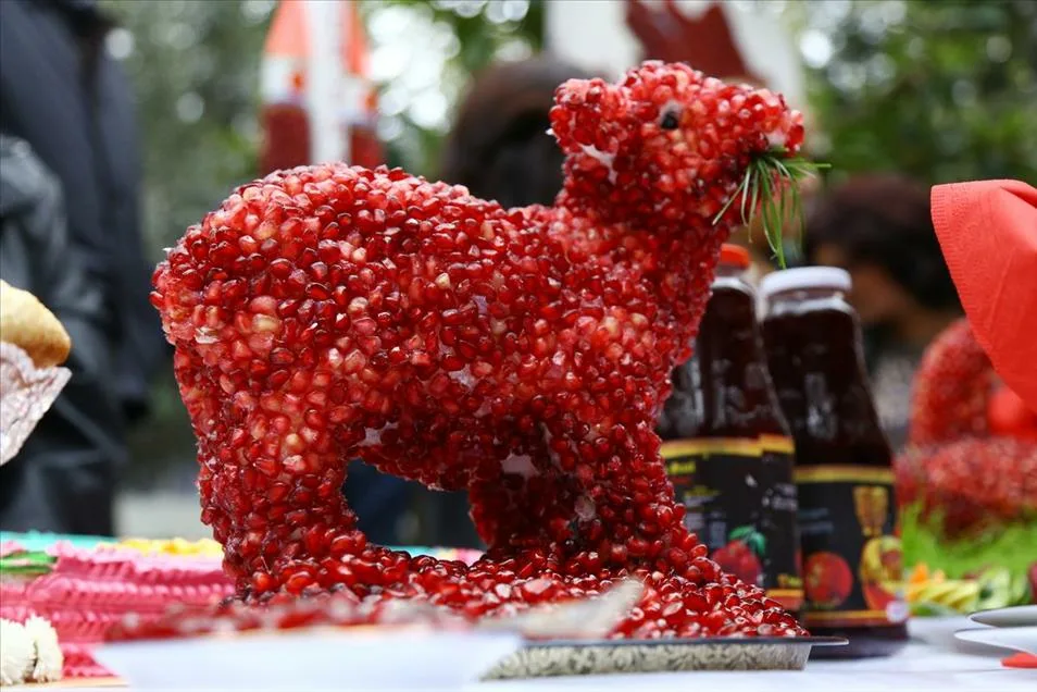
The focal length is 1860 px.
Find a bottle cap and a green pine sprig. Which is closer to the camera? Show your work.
Bottle cap: pixel (806, 280), depth ≈ 128.8 cm
Green pine sprig: pixel (772, 194), depth ≈ 105.4 cm
Comparison: 105.4 < 128.8
Closer to the camera: green pine sprig
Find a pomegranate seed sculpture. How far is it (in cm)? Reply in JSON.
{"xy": [478, 357], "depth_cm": 100.2}
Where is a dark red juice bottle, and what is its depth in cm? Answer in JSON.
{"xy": [836, 462], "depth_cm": 127.2}
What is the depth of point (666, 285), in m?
1.069
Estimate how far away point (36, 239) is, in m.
1.609
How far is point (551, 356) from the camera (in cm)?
101.4
